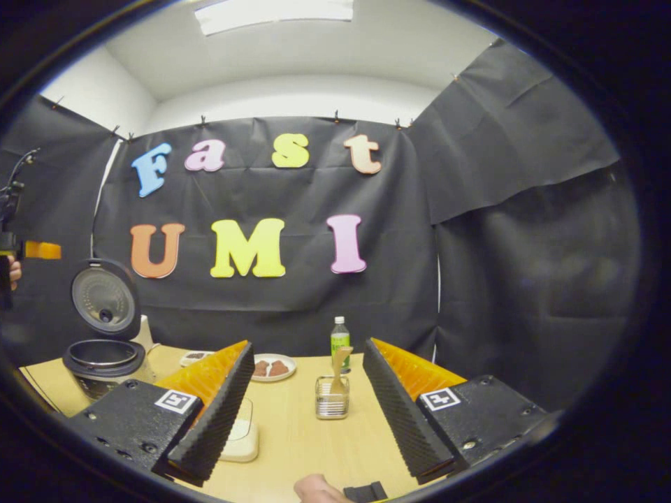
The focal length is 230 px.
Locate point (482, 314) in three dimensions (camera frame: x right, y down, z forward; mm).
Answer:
(623, 282, 754)

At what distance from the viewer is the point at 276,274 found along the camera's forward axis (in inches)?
39.41

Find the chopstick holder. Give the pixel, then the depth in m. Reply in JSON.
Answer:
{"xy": [332, 406], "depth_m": 0.396}

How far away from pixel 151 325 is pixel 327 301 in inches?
35.15

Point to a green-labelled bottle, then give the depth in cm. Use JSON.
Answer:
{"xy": [339, 341], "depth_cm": 68.8}

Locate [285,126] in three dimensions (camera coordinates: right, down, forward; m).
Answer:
(-0.255, -0.808, 1.074)

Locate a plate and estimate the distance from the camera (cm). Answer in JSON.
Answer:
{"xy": [286, 370], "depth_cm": 64.1}

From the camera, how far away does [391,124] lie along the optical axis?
1.20 metres

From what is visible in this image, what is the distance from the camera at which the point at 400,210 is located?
1104 mm

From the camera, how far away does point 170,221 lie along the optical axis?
88.6 centimetres

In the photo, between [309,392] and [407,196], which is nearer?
[309,392]

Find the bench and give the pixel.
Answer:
(304, 447)

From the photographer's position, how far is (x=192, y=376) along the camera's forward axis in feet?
0.26

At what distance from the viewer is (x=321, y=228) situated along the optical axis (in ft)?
3.49

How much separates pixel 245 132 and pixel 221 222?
609 millimetres

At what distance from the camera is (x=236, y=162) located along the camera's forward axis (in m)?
1.00

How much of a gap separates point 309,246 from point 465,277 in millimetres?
736

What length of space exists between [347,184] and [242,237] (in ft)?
1.97

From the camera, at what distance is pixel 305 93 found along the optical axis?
119.6cm

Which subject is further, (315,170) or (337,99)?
(337,99)

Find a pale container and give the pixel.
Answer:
[243,436]

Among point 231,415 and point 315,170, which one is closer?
point 231,415
